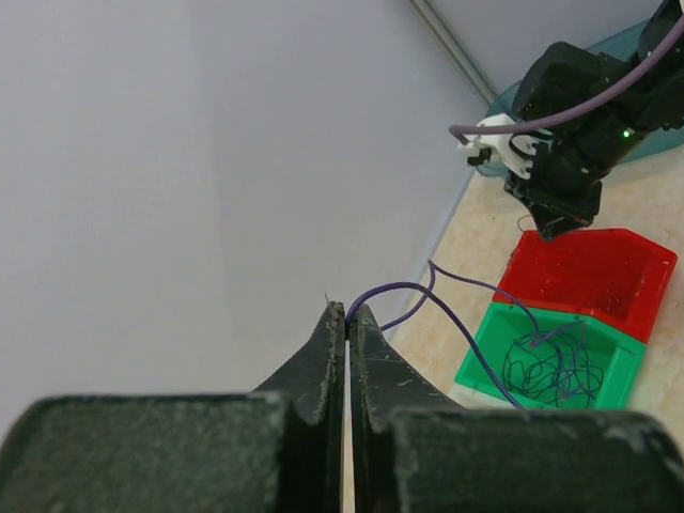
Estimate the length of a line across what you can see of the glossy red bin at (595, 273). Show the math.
True size ≈ 18.3 cm
Edges: (516, 248), (663, 294)
Size in pixels = √((663 - 516)² + (294 - 248)²) = 154 px
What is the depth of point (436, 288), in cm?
84.2
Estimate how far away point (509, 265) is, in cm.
63.6
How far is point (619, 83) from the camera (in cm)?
37.3
